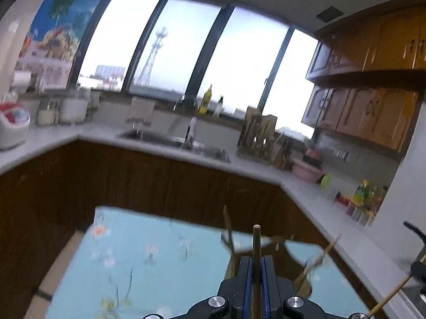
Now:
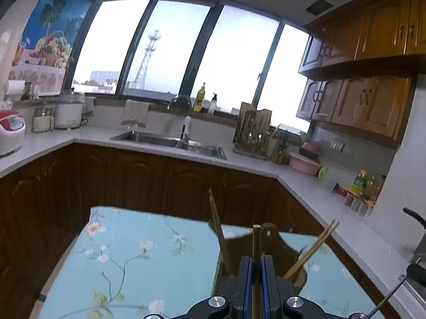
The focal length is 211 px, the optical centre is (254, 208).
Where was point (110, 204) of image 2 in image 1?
[112, 203]
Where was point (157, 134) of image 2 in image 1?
[162, 133]
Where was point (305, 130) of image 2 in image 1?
[309, 136]
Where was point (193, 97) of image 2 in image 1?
[199, 98]
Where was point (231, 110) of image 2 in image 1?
[235, 112]
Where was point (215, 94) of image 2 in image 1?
[221, 97]
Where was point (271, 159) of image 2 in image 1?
[274, 165]
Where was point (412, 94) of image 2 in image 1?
[418, 108]
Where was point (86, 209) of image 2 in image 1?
[88, 207]
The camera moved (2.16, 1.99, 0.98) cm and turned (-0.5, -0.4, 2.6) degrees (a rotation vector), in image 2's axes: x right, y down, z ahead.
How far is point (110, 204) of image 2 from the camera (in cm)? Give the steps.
In image 1: (112, 203)
Lens distortion: too large to triangulate
Estimated depth ≈ 118.6 cm
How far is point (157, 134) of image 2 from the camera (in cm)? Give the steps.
In image 1: (162, 133)
Lens distortion: too large to triangulate
Estimated depth ≈ 157.1 cm
